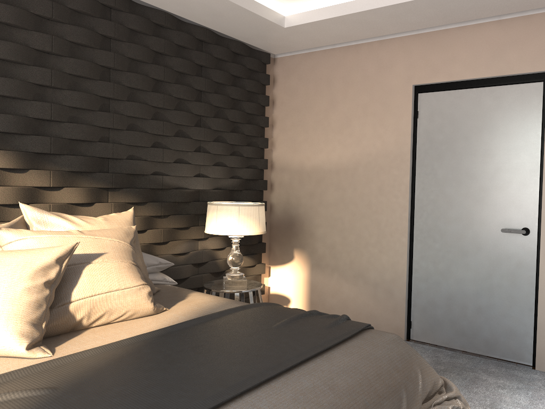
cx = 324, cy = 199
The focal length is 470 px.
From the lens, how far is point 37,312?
5.55ft

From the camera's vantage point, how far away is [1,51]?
255 centimetres

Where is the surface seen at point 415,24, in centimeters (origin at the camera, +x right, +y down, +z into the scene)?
(70, -133, 357)

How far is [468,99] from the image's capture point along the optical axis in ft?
11.8

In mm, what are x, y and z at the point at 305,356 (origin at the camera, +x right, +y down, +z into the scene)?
(-70, 580, 1733)

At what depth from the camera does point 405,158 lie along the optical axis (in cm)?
384

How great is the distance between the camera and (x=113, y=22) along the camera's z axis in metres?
3.09

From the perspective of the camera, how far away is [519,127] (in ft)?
11.2

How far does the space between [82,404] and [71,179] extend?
2.00 meters

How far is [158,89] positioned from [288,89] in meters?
1.40

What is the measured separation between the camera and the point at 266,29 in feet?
12.4

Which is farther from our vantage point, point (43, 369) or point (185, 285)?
point (185, 285)

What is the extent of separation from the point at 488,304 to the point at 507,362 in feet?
1.40

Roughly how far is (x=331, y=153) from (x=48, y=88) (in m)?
2.26

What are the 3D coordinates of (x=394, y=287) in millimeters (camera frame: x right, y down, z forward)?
(584, 729, 3906)

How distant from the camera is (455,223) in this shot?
12.0 ft

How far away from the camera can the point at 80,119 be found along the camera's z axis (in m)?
2.96

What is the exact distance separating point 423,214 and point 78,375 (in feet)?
9.41

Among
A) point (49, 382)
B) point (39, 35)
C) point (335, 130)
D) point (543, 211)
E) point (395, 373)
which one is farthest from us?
point (335, 130)

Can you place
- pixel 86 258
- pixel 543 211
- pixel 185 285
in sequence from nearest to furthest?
pixel 86 258, pixel 543 211, pixel 185 285

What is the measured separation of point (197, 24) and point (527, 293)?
3.28 metres

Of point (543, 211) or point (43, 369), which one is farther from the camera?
point (543, 211)

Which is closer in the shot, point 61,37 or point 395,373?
point 395,373
